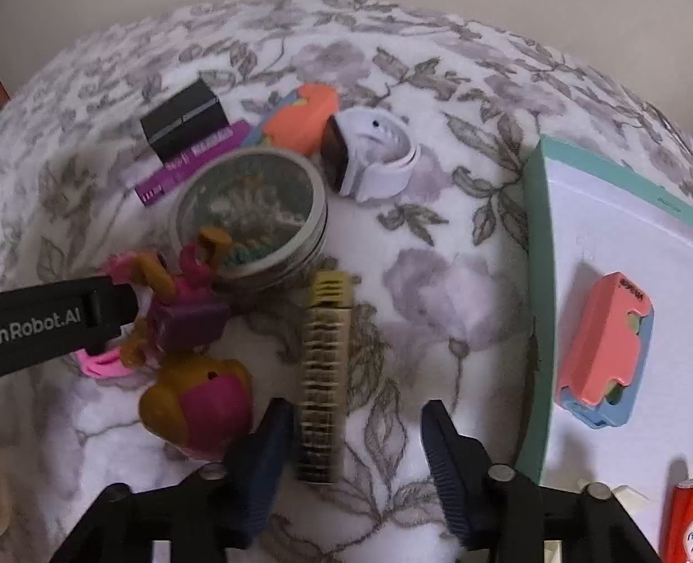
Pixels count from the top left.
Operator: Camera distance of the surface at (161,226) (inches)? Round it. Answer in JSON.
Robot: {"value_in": 7}
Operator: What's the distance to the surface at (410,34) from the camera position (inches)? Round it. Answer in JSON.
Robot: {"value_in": 10}
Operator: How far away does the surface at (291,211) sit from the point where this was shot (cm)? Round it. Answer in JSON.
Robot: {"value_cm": 14}
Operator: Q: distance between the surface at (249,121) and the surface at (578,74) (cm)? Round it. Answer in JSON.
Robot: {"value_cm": 32}
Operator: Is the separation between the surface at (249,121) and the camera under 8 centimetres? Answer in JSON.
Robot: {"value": false}
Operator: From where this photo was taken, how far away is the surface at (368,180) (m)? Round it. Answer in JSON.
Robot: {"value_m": 0.16}
